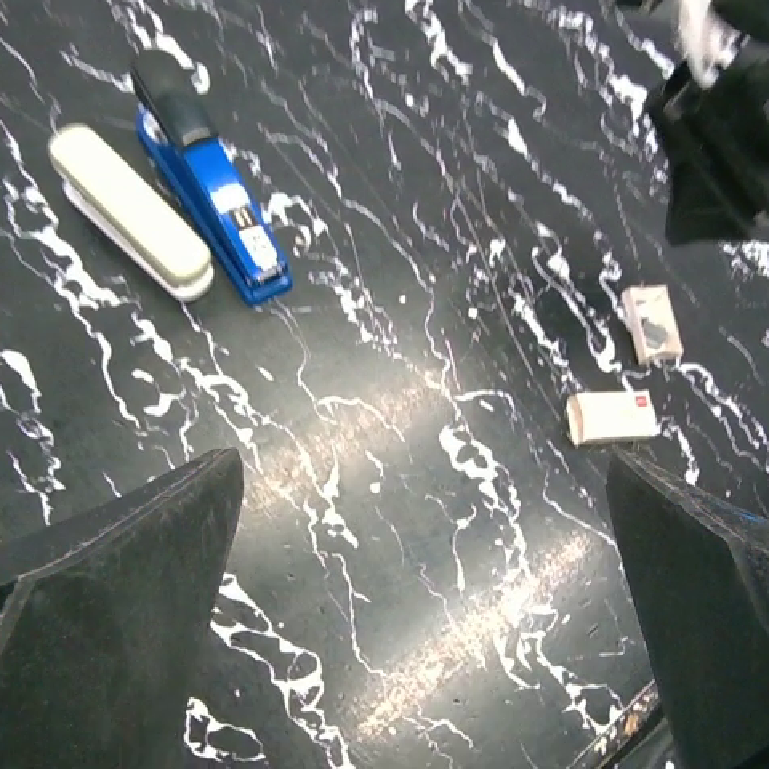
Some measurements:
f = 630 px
(1) The blue stapler length? Give it in centimetres.
Solution: 15.4 centimeters
(2) In the actual world, the cream stapler-like bar at (103,188) is how far from the blue stapler at (178,135)? Give it in centimetres.
Solution: 5.2 centimeters
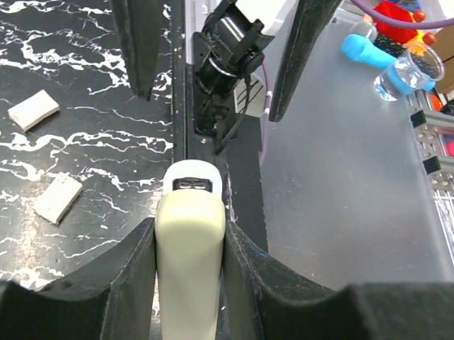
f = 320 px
(3) The white block at (35,108) length? Give it in centimetres.
Solution: 5.4 centimeters
